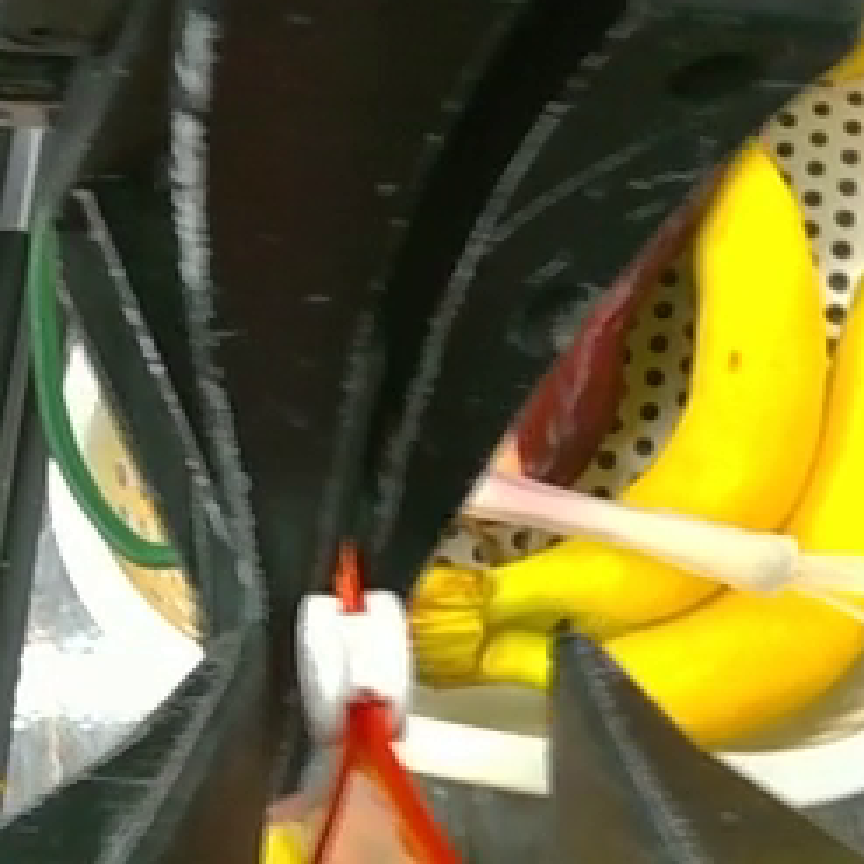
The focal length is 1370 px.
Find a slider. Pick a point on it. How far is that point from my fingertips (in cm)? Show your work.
Where the fingertips would meet: pixel (409, 681), depth ≈ 14.9 cm
Slider: pixel (355, 655), depth ≈ 14.2 cm
Forward = object depth − fingertip depth = 14.2 − 14.9 = -0.7 cm
Right of the fingertips ≈ -0.6 cm
Down from the fingertips ≈ -0.4 cm
Distance = √(forward² + right² + down²) = √((-0.7)² + (-0.6)² + (-0.4)²) = 1.0 cm
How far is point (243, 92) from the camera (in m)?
0.098
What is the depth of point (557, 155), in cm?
11.2
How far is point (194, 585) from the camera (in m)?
0.175
